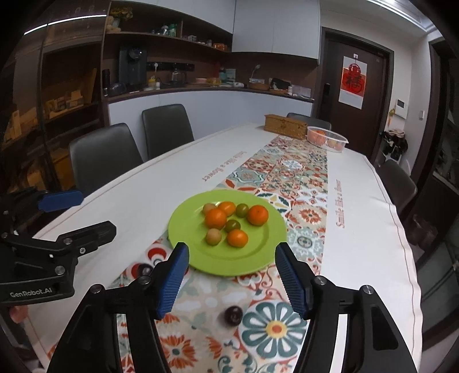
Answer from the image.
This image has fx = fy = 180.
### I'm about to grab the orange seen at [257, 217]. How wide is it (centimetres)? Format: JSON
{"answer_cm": 4.1}

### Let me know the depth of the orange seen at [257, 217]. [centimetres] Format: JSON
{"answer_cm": 32.9}

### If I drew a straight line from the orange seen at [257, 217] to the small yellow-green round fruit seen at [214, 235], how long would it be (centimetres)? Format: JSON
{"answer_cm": 9.0}

